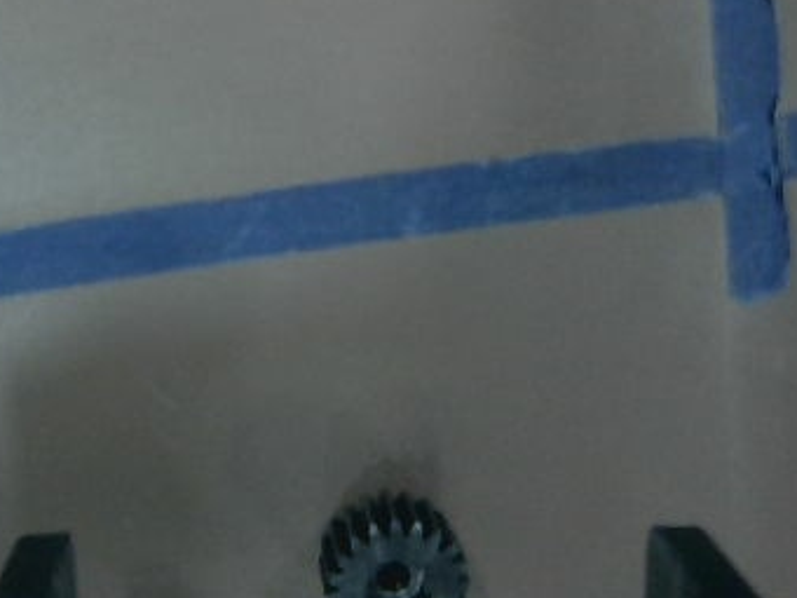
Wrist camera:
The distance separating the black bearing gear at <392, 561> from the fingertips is 0.7cm.
